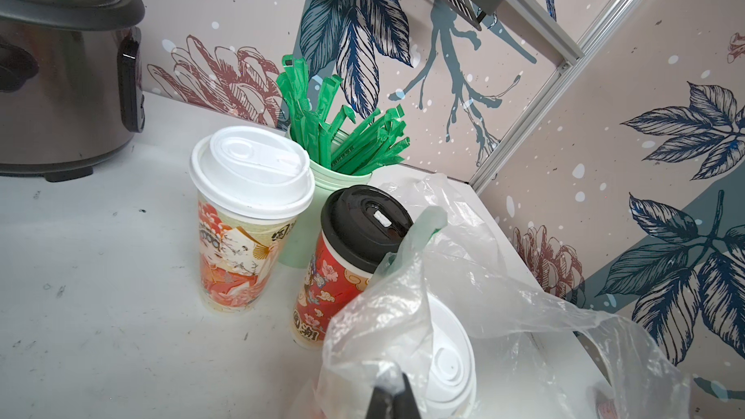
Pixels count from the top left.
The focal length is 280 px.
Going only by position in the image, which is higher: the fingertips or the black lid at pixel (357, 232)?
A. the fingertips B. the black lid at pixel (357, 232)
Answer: B.
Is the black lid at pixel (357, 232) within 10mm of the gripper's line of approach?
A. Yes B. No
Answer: B.
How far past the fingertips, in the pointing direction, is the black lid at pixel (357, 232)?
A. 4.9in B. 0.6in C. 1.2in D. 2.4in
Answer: A.
